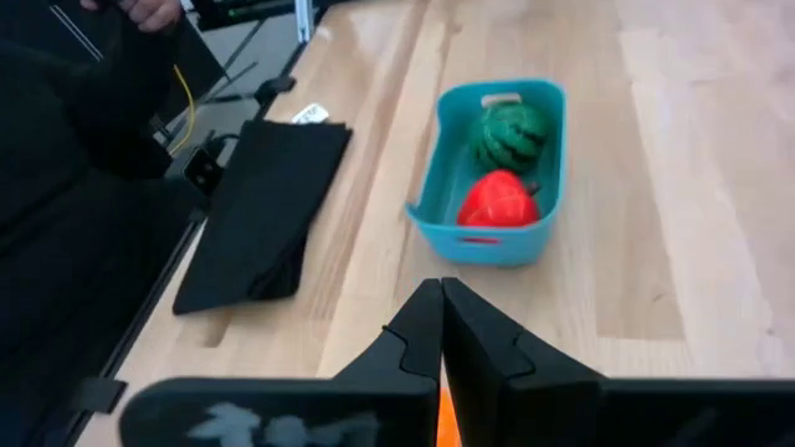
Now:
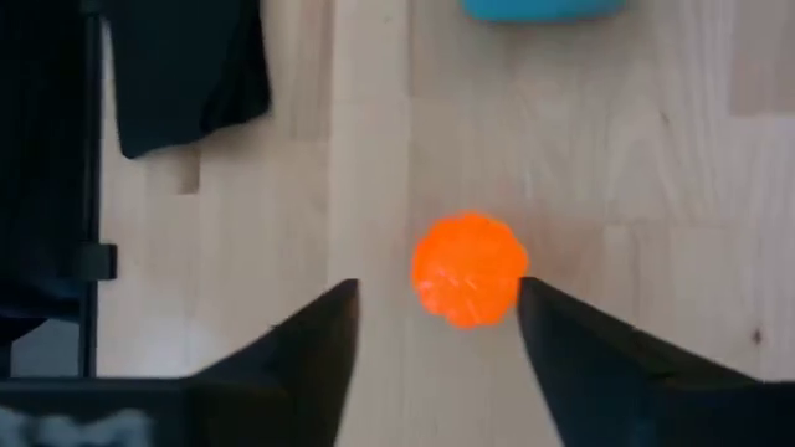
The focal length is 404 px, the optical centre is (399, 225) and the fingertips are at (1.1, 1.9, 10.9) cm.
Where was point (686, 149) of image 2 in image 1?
[573, 355]
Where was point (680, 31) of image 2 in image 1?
[564, 284]
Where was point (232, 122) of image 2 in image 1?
[264, 298]
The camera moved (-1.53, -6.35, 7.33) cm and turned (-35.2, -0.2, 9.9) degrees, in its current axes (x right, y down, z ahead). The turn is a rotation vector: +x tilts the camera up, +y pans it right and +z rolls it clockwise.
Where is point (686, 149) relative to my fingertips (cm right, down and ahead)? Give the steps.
In image 1: (573, 355)
Lens distortion: small
Without the rotation = (573, 355) rotated by (35.2, 0.2, -9.9) degrees = (576, 66)
Parallax in x = 576 - 686 = -110 px
Pixels from centre = 576 - 399 = 177 px
Depth = (focal length * move right - pixels from centre * move ahead) / parallax = (404 * (-1.53) - 177 * 7.33) / (-110) = (-618.12 - 1297.41) / (-110) = -1915.53 / (-110) = 17.4 cm
Right of the camera ~ 12.5 cm
Down from the camera ~ -3.3 cm
From the fingertips = (right, down, depth) - fingertips = (12.5, -3.3, 17.4) - (1.1, 1.9, 10.9) = (11.4, -5.2, 6.5) cm
Between the fingers? no
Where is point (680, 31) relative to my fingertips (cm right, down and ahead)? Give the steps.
In image 1: (564, 284)
Lens distortion: small
Without the rotation = (564, 284) rotated by (35.2, 0.2, -9.9) degrees = (573, -15)
Parallax in x = 573 - 680 = -107 px
Pixels from centre = 573 - 399 = 174 px
Depth = (focal length * move right - pixels from centre * move ahead) / parallax = (404 * (-1.53) - 174 * 7.33) / (-107) = (-618.12 - 1275.42) / (-107) = -1893.54 / (-107) = 17.7 cm
Right of the camera ~ 12.4 cm
Down from the camera ~ -8.7 cm
From the fingertips = (right, down, depth) - fingertips = (12.4, -8.7, 17.7) - (1.1, 1.9, 10.9) = (11.3, -10.6, 6.8) cm
Between the fingers? no
